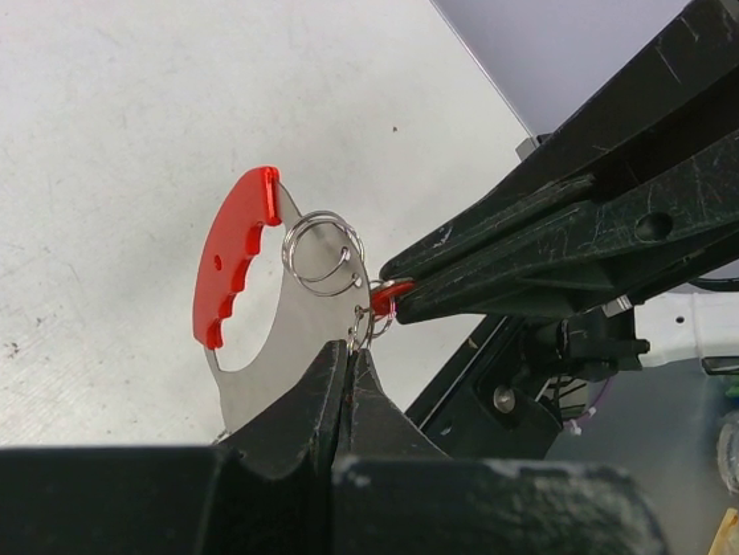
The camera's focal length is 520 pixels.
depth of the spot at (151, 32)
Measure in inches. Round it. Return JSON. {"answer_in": 20}
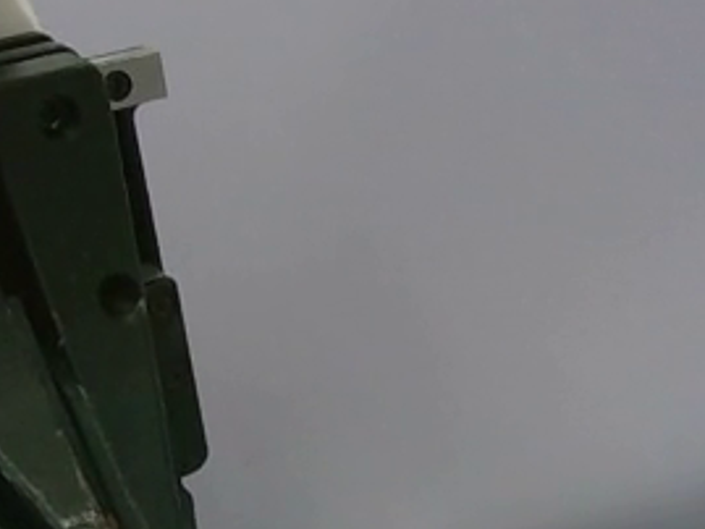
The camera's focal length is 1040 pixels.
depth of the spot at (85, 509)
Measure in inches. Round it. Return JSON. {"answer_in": 6}
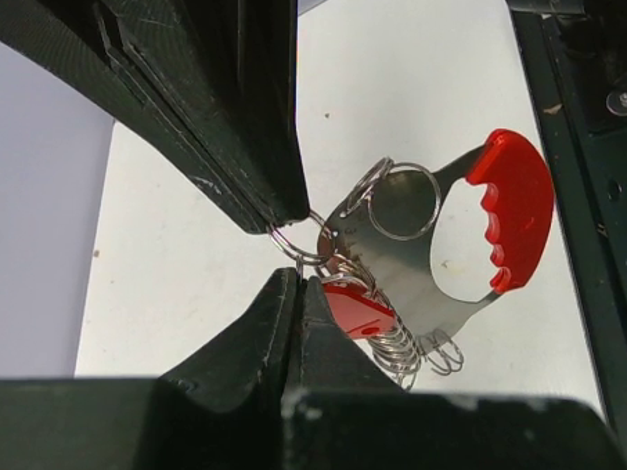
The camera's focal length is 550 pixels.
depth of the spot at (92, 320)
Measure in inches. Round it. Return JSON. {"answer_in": 33}
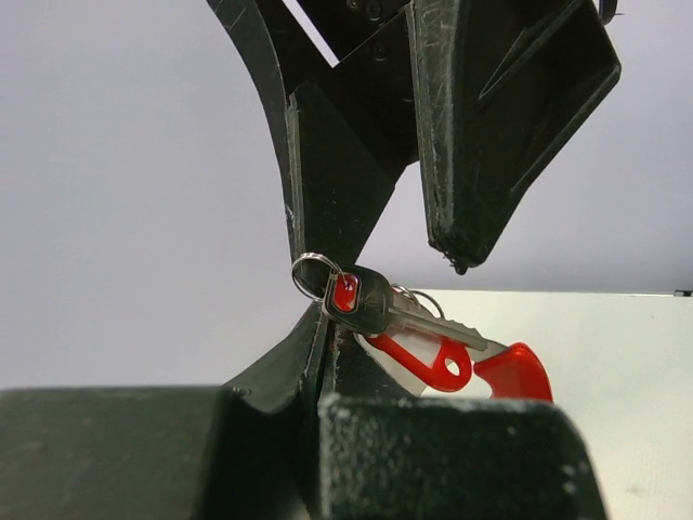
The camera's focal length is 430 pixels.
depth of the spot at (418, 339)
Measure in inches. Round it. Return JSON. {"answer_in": 5}
